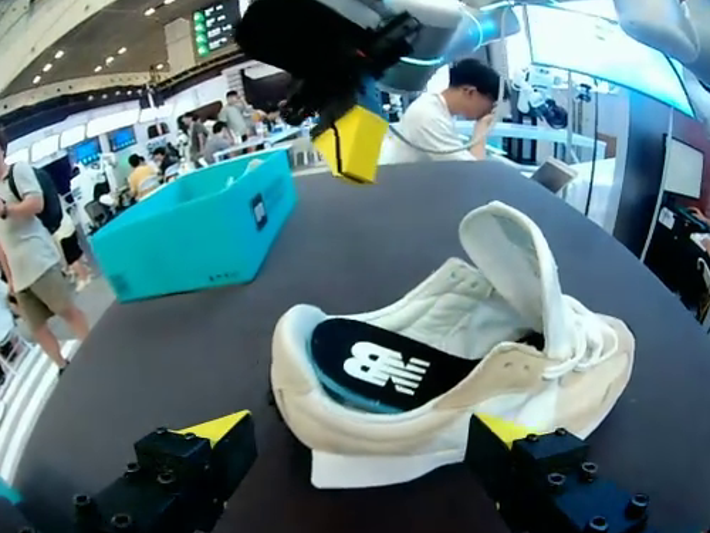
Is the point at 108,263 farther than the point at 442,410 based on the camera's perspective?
Yes

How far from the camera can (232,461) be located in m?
0.075

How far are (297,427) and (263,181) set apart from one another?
1.454 feet

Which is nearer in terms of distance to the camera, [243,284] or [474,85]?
[243,284]

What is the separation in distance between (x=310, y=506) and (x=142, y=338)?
1.092 ft

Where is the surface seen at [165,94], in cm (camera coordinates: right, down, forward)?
(-503.6, -479.5, 590.5)

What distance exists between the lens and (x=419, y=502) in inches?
5.90

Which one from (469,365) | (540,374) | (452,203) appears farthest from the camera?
(452,203)

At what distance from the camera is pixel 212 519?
5.4cm

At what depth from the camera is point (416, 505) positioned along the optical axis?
0.486ft

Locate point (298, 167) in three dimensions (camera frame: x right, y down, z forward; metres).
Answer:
(-0.484, -0.870, 2.487)

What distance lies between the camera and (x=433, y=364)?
160 mm

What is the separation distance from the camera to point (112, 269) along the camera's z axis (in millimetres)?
401

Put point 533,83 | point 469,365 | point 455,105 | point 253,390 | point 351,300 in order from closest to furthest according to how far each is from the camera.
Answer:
point 469,365
point 253,390
point 351,300
point 455,105
point 533,83

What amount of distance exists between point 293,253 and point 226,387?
0.857 feet

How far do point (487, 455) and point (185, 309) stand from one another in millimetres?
426

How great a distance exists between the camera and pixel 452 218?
1.724ft

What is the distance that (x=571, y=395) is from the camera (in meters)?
0.137

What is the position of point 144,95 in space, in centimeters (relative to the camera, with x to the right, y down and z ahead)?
(-565.2, -483.7, 565.5)

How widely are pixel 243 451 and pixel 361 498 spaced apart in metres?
0.126

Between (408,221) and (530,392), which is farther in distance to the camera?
(408,221)

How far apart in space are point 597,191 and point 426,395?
203.7cm

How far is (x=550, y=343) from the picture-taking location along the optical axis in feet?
0.382
